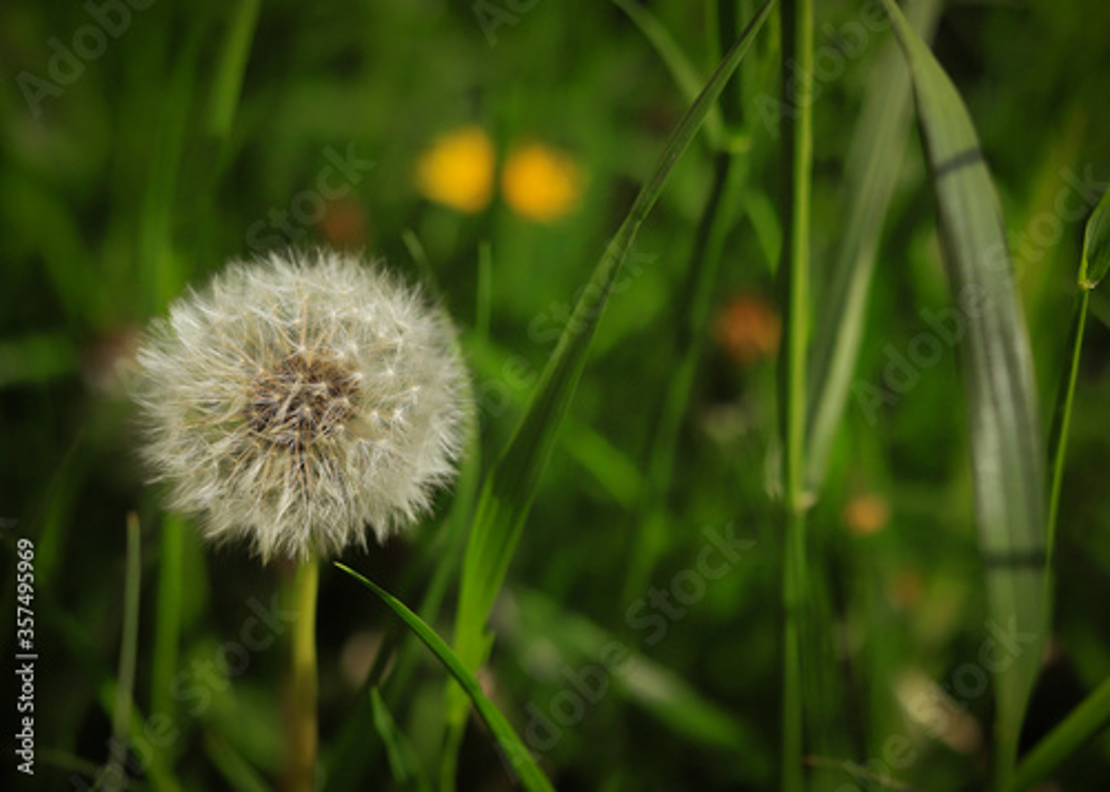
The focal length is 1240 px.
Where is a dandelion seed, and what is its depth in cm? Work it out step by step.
Position in the image: (300, 404)
Endpoints: (140, 404), (465, 404)
Size in the image = 465 − 140 = 325 px
Real size ≈ 4.4 cm
Depth = focal length × real size / size in the image = 1240 × 4.4 / 325 = 16.8 cm
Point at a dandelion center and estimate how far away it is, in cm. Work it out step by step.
Position in the image: (303, 400)
Endpoints: (251, 424), (354, 373)
Size in the image = √((354 − 251)² + (424 − 373)²) = 115 px
Real size ≈ 1.5 cm
Depth = focal length × real size / size in the image = 1240 × 1.5 / 115 = 16.2 cm
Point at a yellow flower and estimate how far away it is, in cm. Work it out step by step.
Position in the image: (458, 169)
Endpoints: (447, 205), (473, 127)
Size in the image = √((473 − 447)² + (205 − 127)²) = 82 px
Real size ≈ 2.0 cm
Depth = focal length × real size / size in the image = 1240 × 2.0 / 82 = 30.2 cm
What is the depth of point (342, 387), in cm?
16.6
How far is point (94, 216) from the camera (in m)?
0.291
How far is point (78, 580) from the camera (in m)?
0.235
